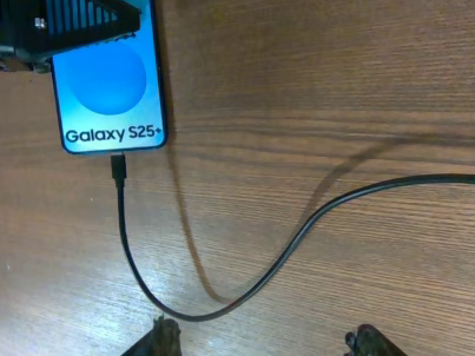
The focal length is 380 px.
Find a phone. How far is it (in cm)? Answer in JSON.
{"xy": [106, 72], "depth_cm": 28.4}
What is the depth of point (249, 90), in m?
0.26
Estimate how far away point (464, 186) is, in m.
0.20
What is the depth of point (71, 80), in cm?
28.6
